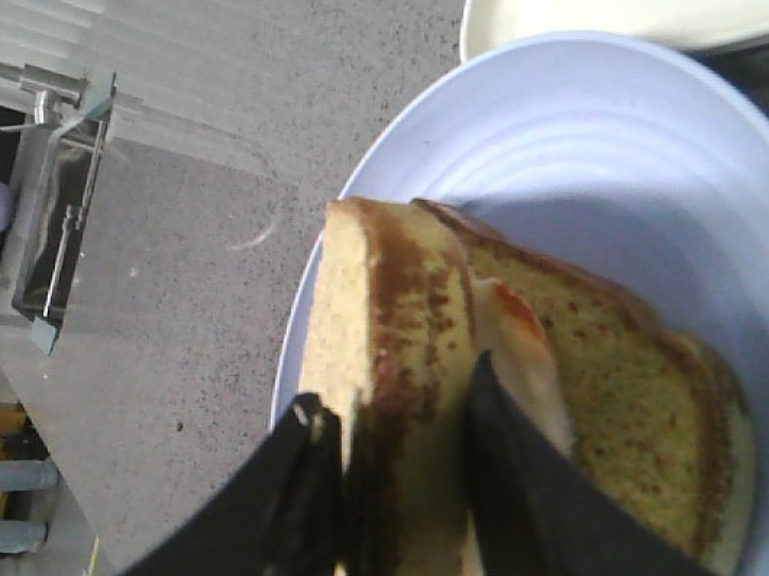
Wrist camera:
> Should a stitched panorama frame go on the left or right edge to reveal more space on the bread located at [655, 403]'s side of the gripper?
Right
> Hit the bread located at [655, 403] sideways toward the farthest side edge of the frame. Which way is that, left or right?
Left
